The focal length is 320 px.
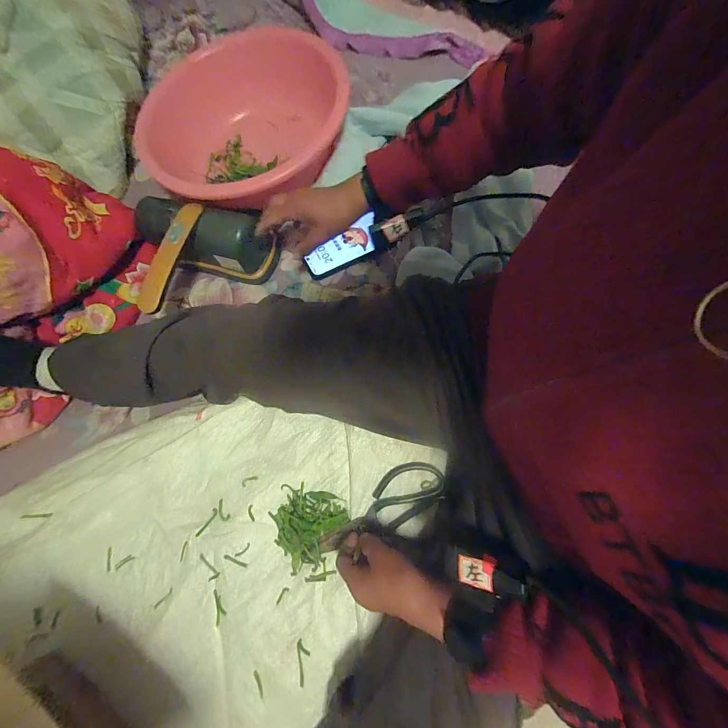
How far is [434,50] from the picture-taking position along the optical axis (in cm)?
65.8

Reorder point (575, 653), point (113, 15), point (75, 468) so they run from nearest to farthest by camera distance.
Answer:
point (575, 653)
point (75, 468)
point (113, 15)

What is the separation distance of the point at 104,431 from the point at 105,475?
0.079 m

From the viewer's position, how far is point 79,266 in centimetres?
44.5

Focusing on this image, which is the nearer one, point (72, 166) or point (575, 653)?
point (575, 653)

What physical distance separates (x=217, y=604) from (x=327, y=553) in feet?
0.494

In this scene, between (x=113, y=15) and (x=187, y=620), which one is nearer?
(x=187, y=620)

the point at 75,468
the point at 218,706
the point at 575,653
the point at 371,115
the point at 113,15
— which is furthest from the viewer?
the point at 113,15

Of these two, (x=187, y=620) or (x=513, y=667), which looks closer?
(x=513, y=667)

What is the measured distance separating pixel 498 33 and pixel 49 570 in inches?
46.44

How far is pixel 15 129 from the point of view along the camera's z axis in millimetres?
529

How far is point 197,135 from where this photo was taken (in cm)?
60.1

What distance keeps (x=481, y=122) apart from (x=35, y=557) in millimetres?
729

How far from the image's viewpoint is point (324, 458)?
44.3cm

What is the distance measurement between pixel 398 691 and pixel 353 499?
185mm

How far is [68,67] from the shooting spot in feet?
1.704

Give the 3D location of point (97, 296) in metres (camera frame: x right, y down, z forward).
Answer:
(-0.398, -0.101, 0.479)

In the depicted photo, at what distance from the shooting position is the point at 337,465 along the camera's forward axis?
0.439 meters

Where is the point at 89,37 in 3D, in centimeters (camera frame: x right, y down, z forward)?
(-46.6, -55.4, 54.5)

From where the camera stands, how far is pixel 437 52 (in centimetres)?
65.9

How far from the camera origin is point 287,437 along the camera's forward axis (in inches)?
17.89

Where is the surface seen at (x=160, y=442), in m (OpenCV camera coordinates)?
(-0.283, 0.110, 0.446)

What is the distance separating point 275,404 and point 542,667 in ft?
1.026
